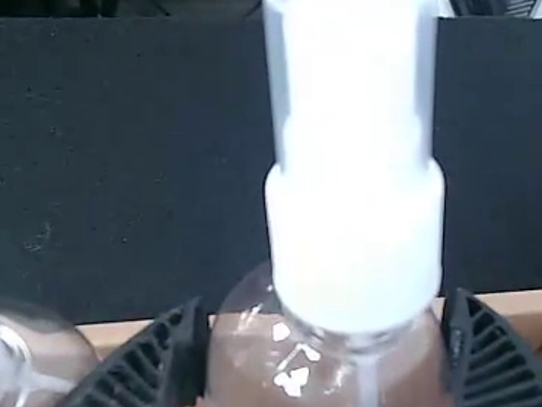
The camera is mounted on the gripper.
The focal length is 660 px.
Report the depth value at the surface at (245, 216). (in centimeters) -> 22.8 cm
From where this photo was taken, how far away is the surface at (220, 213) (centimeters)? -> 22.8 cm
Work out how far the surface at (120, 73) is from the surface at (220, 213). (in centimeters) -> 7.5 cm
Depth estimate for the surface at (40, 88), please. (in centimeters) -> 25.6 cm
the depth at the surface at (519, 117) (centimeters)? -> 25.2 cm
